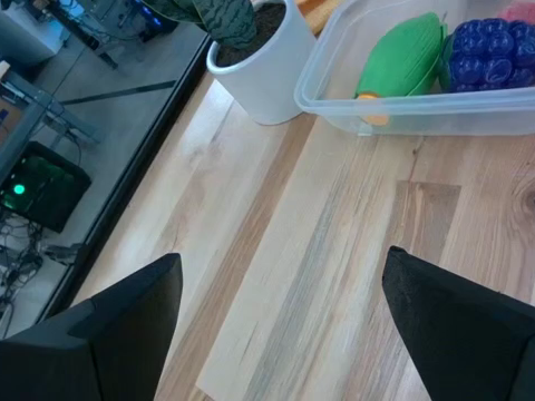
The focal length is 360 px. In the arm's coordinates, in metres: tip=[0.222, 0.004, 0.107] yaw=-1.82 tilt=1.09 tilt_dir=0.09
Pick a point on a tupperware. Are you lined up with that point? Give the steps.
Tupperware: at (433, 100)
Spot straight below the gripper: (391, 360)
Gap right in the image ≈ 0.065 m
Gap up in the image ≈ 0.115 m
Image right, in the arm's axes = (cos(yaw), sin(yaw)) = (cos(-1.82), sin(-1.82)) = (-0.247, -0.969)
Image up, in the arm's axes = (-sin(yaw), cos(yaw)) = (0.969, -0.247)
Move = gap right · image right + gap up · image up = 0.065 · (-0.247, -0.969) + 0.115 · (0.969, -0.247) = (0.095, -0.091) m
Target = tip + move = (0.222, 0.004) + (0.095, -0.091) = (0.317, -0.087) m
Length of the move = √(0.095² + (-0.091)²) = 0.132 m
Lined up (within 0.02 m)? 0.132 ≥ 0.02, so no
